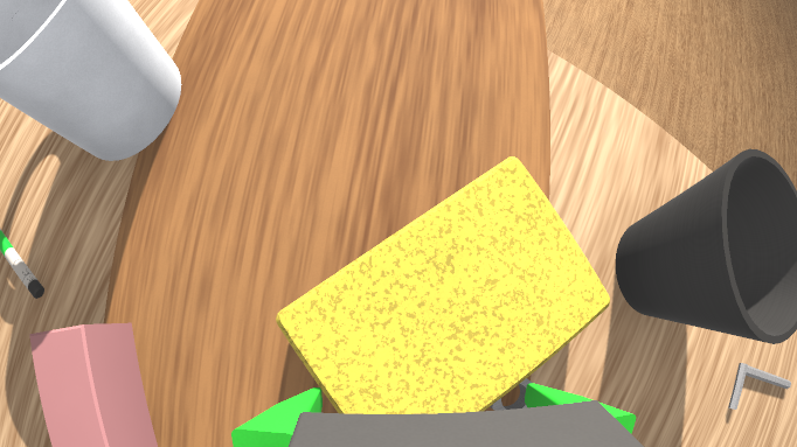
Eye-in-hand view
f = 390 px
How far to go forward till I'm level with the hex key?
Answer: About 0.020m
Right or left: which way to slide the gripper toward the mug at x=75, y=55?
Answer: Left
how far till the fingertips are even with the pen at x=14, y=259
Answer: About 0.030m
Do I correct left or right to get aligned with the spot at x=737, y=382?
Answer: Right
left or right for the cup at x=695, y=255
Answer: Right
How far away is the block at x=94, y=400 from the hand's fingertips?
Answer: About 0.133m
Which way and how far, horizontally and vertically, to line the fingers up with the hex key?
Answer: 0.222m to the right / 0.026m down
